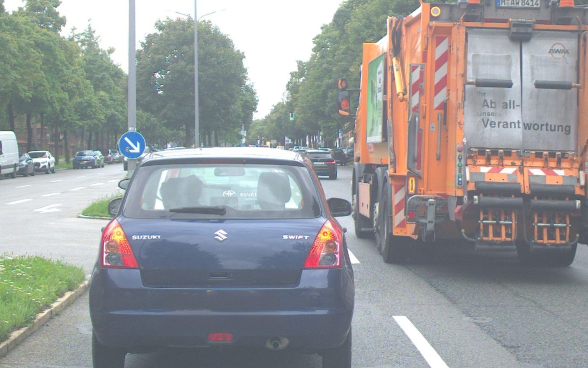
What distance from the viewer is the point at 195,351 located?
8.86 m

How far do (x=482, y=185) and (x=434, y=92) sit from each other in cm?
134

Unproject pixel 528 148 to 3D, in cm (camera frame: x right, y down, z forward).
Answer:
(257, -39, 1540)

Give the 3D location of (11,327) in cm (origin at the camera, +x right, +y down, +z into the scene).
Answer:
(-202, 102, 1010)

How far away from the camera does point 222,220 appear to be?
28.5 feet

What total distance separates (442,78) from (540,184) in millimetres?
1626

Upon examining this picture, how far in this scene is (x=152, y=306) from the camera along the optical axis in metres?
8.63

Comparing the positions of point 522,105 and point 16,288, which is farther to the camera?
point 522,105

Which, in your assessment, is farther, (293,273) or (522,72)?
(522,72)

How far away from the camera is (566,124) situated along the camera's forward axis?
15.5m

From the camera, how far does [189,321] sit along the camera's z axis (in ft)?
28.1

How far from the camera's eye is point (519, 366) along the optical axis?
9.86 metres

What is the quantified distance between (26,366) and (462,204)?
7.25 meters

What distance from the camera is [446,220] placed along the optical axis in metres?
15.7

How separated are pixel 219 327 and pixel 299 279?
0.57m

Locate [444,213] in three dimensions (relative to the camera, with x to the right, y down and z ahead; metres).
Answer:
(1.66, 0.32, 15.57)

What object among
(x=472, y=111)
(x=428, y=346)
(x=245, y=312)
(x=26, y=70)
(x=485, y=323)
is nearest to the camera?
(x=245, y=312)

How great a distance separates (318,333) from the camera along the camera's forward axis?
28.3 ft

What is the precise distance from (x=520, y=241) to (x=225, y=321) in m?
7.24

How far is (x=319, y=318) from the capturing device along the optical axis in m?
8.63

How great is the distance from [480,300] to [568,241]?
5.24 feet

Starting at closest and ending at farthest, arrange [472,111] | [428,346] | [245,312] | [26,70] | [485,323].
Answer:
[245,312], [428,346], [485,323], [472,111], [26,70]

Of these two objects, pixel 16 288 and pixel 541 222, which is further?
pixel 541 222
